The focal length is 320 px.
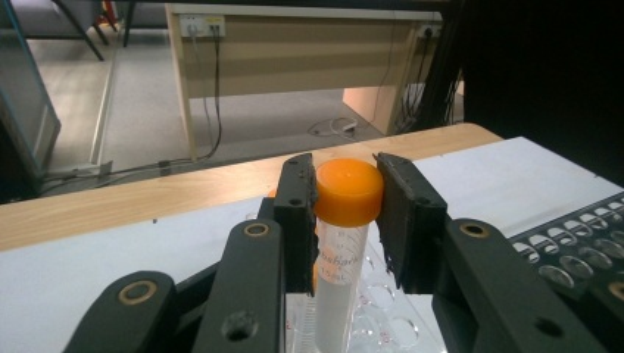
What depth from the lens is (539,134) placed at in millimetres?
1129

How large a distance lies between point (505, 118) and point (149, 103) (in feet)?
6.70

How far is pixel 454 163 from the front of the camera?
466mm

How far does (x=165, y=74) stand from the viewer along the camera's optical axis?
101.51 inches

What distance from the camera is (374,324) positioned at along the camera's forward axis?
23.1cm

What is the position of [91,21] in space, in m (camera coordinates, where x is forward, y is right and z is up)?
(2.852, -1.977, 1.399)

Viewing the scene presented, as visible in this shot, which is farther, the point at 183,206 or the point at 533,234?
the point at 183,206

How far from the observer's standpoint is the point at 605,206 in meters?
0.28

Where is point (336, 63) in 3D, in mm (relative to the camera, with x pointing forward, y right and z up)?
(1577, 122, 556)

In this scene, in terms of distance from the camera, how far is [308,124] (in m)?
2.04

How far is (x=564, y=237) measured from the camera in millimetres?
246

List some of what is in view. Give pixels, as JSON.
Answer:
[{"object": "tube", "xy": [339, 243]}]

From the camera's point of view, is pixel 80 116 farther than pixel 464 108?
Yes

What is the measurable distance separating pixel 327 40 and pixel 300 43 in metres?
0.13

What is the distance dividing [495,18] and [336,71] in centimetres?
70.0

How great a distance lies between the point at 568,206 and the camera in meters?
0.40

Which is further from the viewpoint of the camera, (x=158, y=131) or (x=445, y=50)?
(x=158, y=131)

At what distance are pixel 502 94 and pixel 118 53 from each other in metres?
3.16
